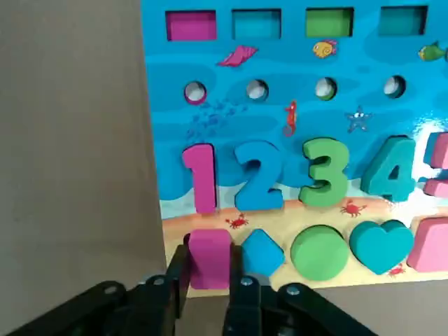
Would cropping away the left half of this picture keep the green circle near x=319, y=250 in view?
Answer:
yes
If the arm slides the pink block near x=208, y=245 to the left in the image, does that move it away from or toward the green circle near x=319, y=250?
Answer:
away from
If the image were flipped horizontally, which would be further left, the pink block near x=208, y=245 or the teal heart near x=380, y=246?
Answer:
the teal heart
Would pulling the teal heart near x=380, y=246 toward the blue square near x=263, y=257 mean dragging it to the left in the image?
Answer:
yes
